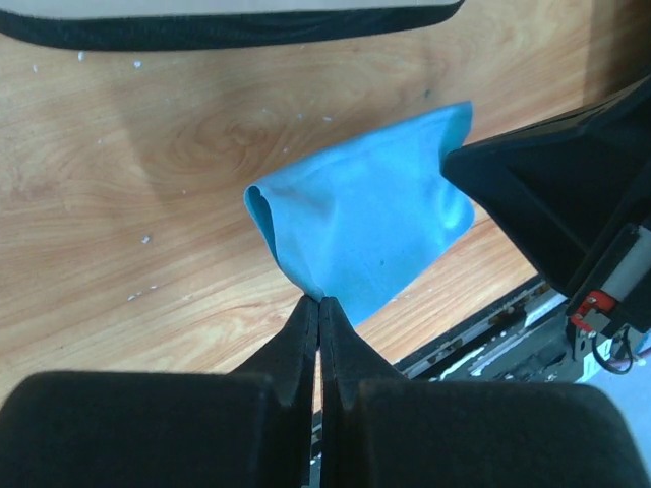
I'd like to know which is nearer the camera: pixel x=544, y=262 or pixel x=227, y=323.
[A] pixel x=544, y=262 [B] pixel x=227, y=323
A
Straight-line distance, pixel x=531, y=103 to pixel x=227, y=323?
[A] 4.7 inches [B] 8.6 inches
B
What distance is pixel x=534, y=252 from the camera at?
[A] 6.8 inches [B] 10.4 inches
A
Depth of pixel x=506, y=356 from the viewer?
[A] 7.3 inches [B] 13.6 inches
B
